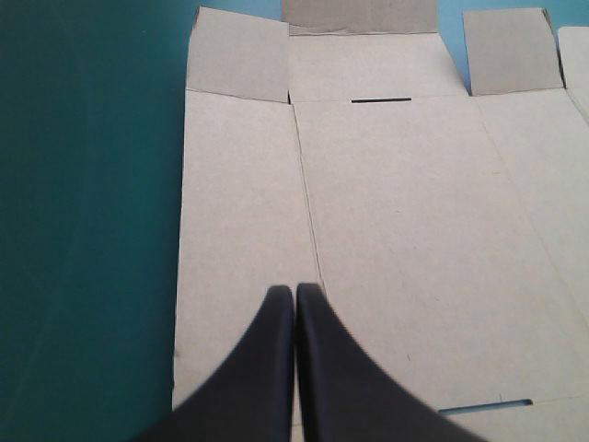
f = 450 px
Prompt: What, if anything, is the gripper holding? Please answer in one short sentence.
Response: The gripper does not appear to be holding anything.

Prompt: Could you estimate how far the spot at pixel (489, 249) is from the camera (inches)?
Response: About 13.0 in

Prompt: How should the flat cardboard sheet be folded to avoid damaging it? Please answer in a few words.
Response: Gently, along its creases.

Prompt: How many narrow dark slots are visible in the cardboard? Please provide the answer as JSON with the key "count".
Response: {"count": 2}

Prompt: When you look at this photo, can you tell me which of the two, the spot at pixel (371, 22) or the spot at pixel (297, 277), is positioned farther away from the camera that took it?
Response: The spot at pixel (371, 22)

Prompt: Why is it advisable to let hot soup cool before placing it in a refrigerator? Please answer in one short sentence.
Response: Hot soup can warm the refrigerator and the other food stored inside it.

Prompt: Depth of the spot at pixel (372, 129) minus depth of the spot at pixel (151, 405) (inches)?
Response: About 5.2 in

